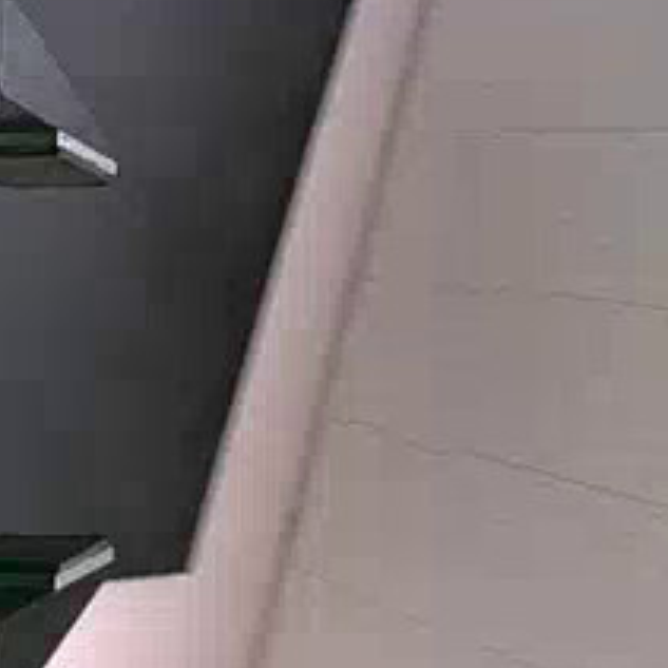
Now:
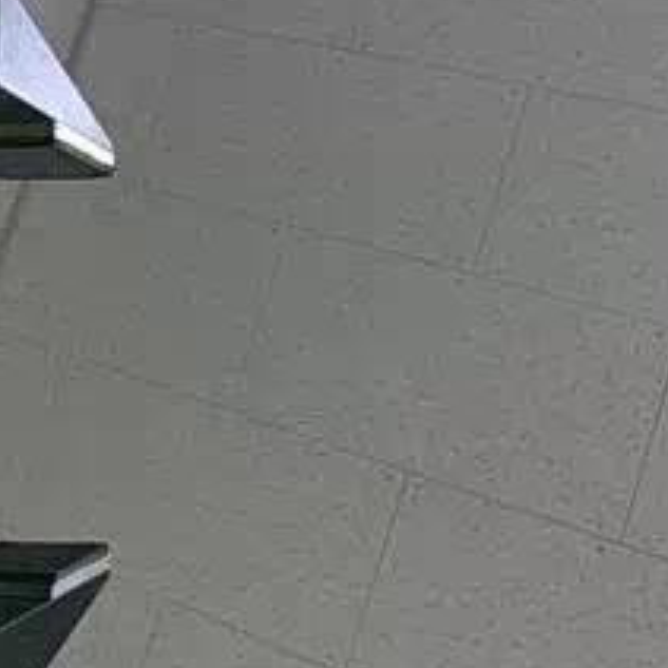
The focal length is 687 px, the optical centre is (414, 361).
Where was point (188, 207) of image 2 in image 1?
[499, 293]
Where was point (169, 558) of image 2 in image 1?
[515, 621]
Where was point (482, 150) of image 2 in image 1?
out of view
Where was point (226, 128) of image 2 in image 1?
[526, 218]
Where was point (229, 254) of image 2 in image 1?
[543, 332]
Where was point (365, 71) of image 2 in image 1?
[657, 145]
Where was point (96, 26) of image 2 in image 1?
[400, 150]
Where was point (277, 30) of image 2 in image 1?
[563, 123]
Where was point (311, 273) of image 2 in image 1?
[627, 342]
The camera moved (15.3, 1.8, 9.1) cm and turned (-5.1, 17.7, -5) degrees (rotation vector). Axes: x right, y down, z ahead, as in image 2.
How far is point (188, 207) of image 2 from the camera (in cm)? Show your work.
Same point in image 1: (499, 293)
Lens distortion: small
Corrected for the turn = (499, 293) rotated by (5.1, -17.7, 5) degrees = (293, 228)
Disparity in x = 293 - 188 = 105 px
Pixels from centre = 293 - 414 = -121 px
Depth = (focal length * move right - pixels from centre * move ahead) / disparity = (687 * 15.3 - (-121) * 9.1) / 105 = (10511.1 - (-1101.1)) / 105 = 11612.2 / 105 = 110.6 cm
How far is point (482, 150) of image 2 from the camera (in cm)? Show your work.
Same point in image 1: out of view, so can't triangulate
Estimated depth ~ 100.4 cm
